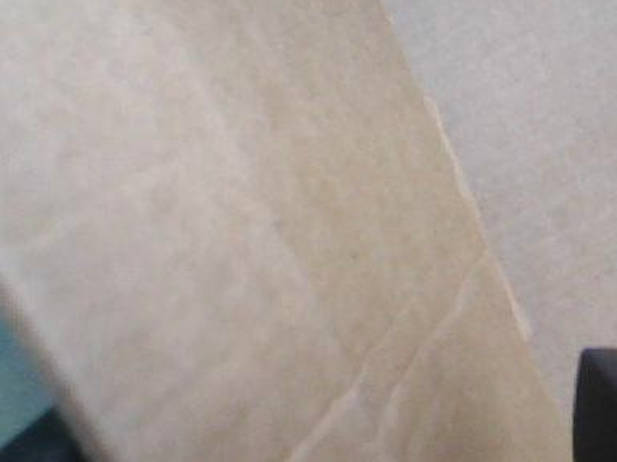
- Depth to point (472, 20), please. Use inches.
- Estimated at 7.7 in.
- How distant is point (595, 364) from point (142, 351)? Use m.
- They're about 0.062 m apart.
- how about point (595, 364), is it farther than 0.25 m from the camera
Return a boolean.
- False
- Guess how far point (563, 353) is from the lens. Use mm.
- Somewhere near 200 mm.
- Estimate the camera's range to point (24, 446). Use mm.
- That's 95 mm.
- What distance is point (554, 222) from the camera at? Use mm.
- It's roughly 198 mm from the lens.
